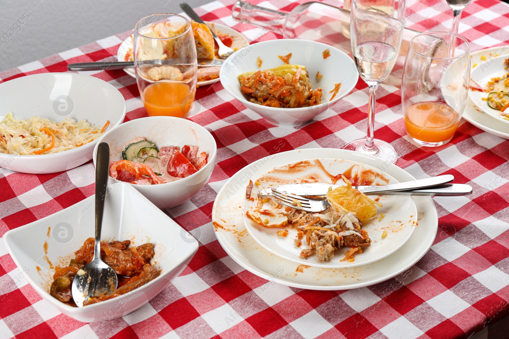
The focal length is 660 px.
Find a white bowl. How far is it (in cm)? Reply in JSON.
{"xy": [115, 227], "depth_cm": 79.8}
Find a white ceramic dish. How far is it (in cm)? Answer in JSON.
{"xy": [315, 275], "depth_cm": 74.5}
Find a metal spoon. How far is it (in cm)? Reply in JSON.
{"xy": [96, 269], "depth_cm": 73.2}
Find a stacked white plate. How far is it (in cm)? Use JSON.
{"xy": [283, 250], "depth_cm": 75.7}
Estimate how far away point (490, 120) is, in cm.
98.1
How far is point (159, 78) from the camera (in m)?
1.021
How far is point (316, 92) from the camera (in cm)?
102.5
